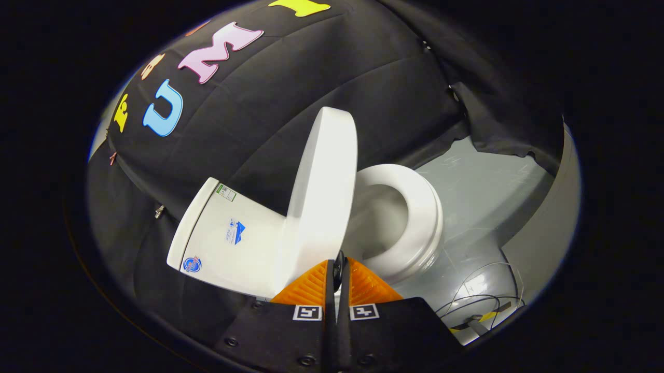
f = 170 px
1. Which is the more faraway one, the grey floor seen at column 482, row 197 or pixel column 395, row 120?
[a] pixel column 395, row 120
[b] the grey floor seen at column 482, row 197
a
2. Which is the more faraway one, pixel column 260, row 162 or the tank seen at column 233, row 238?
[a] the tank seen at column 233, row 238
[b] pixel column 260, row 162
b
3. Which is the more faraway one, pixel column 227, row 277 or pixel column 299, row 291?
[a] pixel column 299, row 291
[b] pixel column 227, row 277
b
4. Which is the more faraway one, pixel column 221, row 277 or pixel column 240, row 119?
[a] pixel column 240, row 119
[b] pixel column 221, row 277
a
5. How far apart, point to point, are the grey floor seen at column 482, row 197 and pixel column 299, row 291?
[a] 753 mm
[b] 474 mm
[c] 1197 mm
a
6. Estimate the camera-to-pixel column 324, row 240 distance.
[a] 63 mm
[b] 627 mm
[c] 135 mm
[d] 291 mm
c
